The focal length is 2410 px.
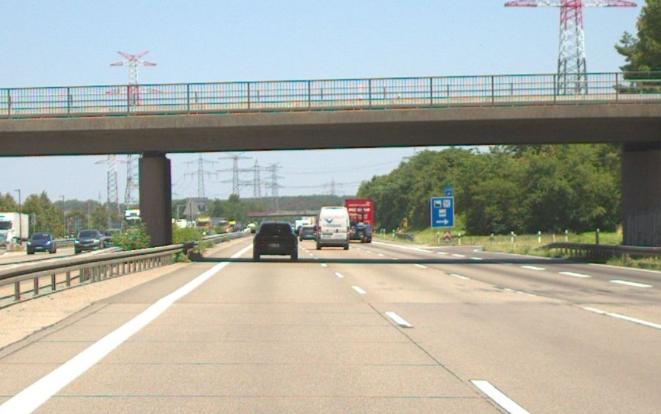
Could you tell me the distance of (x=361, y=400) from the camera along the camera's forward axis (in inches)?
805

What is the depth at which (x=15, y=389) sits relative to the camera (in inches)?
850

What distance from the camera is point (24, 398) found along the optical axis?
20501 mm

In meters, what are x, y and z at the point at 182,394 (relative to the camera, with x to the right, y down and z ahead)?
(-1.28, 1.61, 20.79)

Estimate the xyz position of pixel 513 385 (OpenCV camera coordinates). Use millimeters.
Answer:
(1712, 1657, 22539)

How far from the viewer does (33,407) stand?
64.5ft

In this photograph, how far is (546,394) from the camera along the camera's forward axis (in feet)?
70.8

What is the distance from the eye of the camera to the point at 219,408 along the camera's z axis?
1964 cm

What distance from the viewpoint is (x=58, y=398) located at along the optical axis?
20619 mm

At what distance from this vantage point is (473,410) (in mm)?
19624

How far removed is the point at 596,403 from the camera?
67.2 ft
